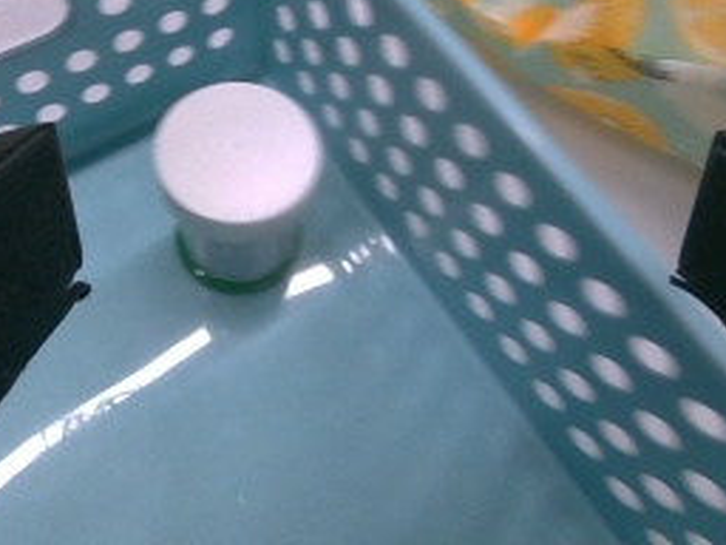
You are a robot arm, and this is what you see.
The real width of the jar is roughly 3.7cm.
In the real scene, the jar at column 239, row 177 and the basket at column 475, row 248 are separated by 6.4cm, point to point.
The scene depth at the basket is 16.4cm.
